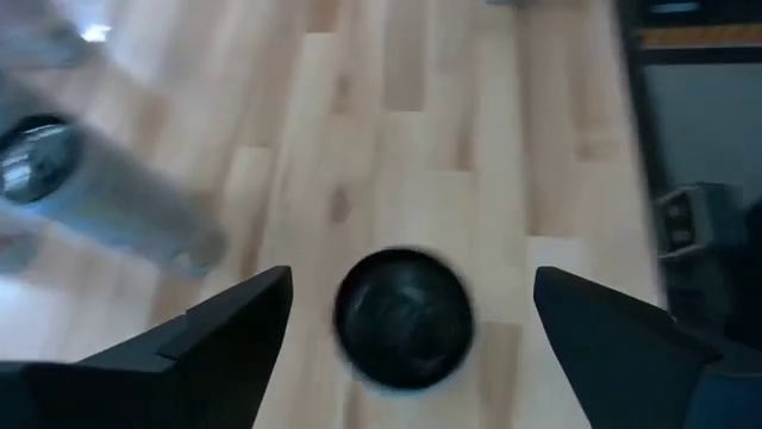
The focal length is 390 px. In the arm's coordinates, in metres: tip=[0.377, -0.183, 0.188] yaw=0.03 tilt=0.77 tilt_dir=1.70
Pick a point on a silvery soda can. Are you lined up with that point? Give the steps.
Silvery soda can: at (75, 182)
Spot straight below the gripper: (421, 310)
Offset right in the picture: about -0.170 m
Offset up in the picture: about 0.067 m
Picture right, in the arm's axes = (cos(yaw), sin(yaw)) = (cos(0.03), sin(0.03)) = (1.000, 0.030)
Picture up, in the arm's axes = (-sin(yaw), cos(yaw)) = (-0.030, 1.000)
Move = offset right * picture right + offset up * picture up = -0.170 * (1.000, 0.030) + 0.067 * (-0.030, 1.000) = (-0.172, 0.062) m
Target = tip + move = (0.377, -0.183) + (-0.172, 0.062) = (0.205, -0.121) m
Distance to move = sqrt((-0.172)^2 + 0.062^2) = 0.183 m
Lined up (within 0.02 m)? 0.183 >= 0.02, so no
